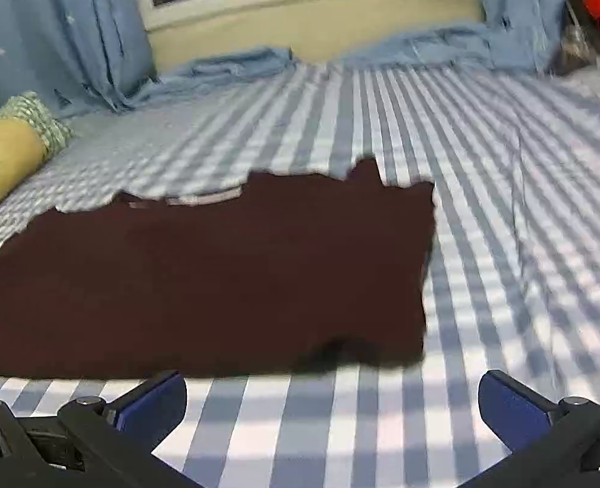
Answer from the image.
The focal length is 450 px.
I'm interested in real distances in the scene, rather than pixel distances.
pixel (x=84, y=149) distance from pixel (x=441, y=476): 113.3 centimeters
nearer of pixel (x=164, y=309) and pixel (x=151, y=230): Pixel (x=164, y=309)
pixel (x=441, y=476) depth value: 22.6 centimeters
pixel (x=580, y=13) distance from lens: 99.5 centimeters
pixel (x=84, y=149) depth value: 107.4 centimeters
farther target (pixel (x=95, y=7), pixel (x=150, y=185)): Pixel (x=95, y=7)
